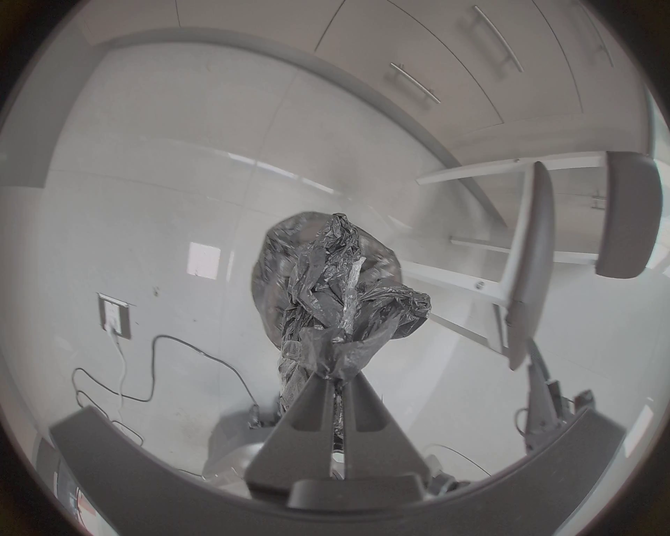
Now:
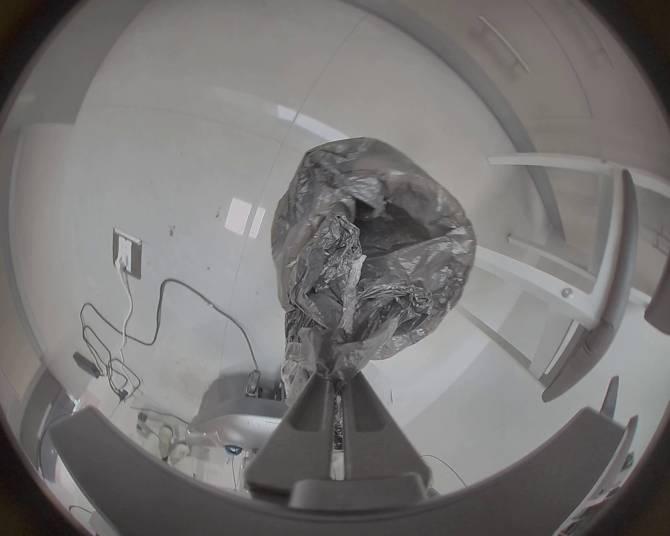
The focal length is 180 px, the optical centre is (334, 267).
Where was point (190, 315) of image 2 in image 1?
[184, 366]
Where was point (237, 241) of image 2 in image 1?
[217, 290]
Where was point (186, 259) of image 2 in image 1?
[174, 314]
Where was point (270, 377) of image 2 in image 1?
[268, 410]
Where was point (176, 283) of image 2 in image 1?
[167, 338]
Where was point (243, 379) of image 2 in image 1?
[244, 416]
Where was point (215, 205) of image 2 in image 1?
[193, 264]
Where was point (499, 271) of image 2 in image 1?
[429, 278]
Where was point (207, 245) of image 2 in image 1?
[191, 300]
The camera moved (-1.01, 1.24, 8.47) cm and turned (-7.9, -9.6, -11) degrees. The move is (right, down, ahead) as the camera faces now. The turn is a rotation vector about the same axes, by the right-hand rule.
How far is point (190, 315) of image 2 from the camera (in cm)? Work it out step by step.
In image 1: (184, 366)
Lens distortion: too large to triangulate
Estimated depth ≈ 41.7 cm
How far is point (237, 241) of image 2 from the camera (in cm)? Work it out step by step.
In image 1: (217, 290)
Lens distortion: too large to triangulate
Estimated depth ≈ 37.5 cm
